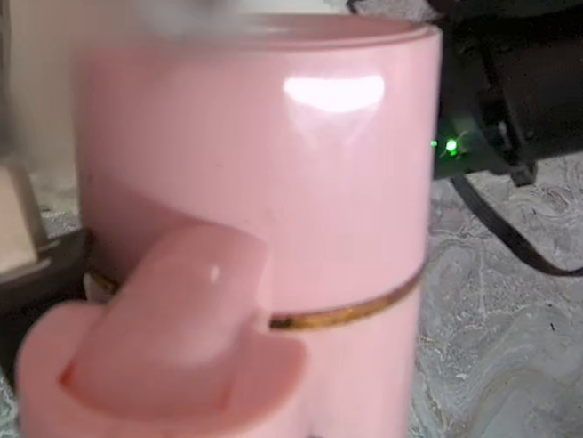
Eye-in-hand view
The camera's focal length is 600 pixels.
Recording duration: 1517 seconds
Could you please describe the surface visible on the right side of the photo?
It is a grey surface with a swirling, marble-like pattern.
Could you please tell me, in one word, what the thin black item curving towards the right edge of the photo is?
Cable
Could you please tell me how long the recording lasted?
The recording lasted 1517 seconds.
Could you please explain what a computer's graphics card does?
A graphics card processes and renders images for display on a screen.
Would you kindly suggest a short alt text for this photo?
Close-up of a pink cylindrical object with a gold band
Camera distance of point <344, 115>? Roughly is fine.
8cm
